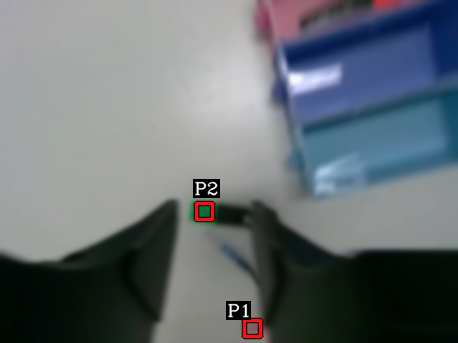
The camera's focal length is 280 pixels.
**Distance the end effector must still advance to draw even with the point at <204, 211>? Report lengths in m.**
0.097 metres.

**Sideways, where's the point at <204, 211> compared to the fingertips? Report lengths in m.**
Left 0.018 metres.

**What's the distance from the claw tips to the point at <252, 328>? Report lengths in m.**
0.284 metres.

